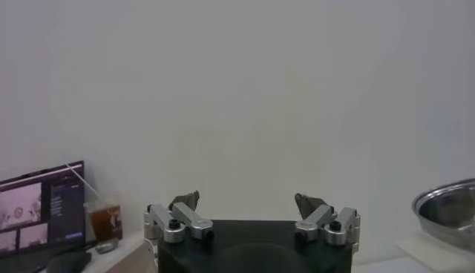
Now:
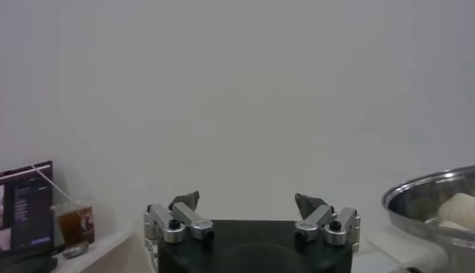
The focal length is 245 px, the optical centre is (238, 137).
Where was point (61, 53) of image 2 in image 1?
[92, 59]
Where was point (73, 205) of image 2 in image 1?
[103, 203]
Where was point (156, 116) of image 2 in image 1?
[181, 118]
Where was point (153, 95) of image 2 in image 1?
[177, 98]
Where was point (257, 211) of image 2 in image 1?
[279, 212]
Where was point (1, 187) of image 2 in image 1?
[38, 184]
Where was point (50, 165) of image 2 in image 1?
[81, 164]
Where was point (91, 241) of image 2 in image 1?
[120, 238]
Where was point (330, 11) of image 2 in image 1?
[354, 12]
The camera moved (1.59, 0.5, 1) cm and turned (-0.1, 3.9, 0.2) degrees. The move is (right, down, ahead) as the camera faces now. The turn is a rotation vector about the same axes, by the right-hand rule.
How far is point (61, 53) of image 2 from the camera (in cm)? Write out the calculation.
In image 1: (92, 59)
Lens distortion: small
Corrected for the turn = (92, 59) rotated by (0.1, -3.9, -0.2) degrees = (68, 56)
Shift in x = 68 - 61 = 7 px, too small to triangulate
Estimated depth ≈ 70.1 cm
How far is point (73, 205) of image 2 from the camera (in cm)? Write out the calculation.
In image 1: (103, 203)
Lens distortion: small
Corrected for the turn = (103, 203) rotated by (0.1, -3.9, -0.2) degrees = (81, 206)
Shift in x = 81 - 73 = 8 px, too small to triangulate
Estimated depth ≈ 61.4 cm
